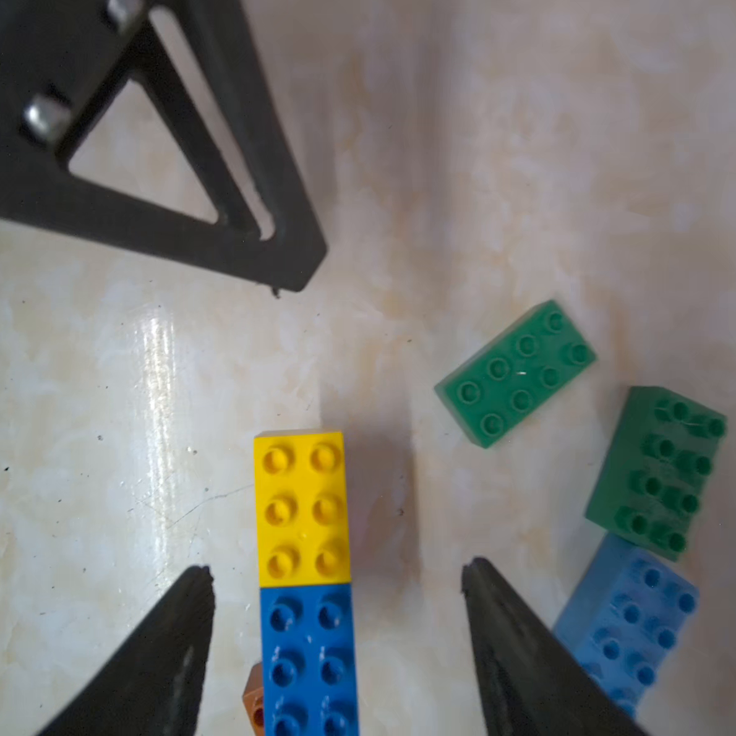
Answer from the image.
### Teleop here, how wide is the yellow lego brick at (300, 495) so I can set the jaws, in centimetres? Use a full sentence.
Width-wise, the yellow lego brick at (300, 495) comes in at 3.0 cm.

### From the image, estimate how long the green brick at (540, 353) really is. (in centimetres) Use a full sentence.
At full length, the green brick at (540, 353) measures close to 6.5 cm.

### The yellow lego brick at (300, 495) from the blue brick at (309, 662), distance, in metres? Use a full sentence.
The actual distance between the yellow lego brick at (300, 495) and the blue brick at (309, 662) is close to 0.051 m.

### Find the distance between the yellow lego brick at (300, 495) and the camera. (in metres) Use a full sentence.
From the viewpoint of this photo, the yellow lego brick at (300, 495) is 0.143 m away.

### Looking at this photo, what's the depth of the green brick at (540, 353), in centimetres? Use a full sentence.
The distance between the lens and the green brick at (540, 353) is 18.5 cm.

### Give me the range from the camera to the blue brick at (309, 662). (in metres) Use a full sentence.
The z-distance from the camera to the blue brick at (309, 662) is 0.139 m.

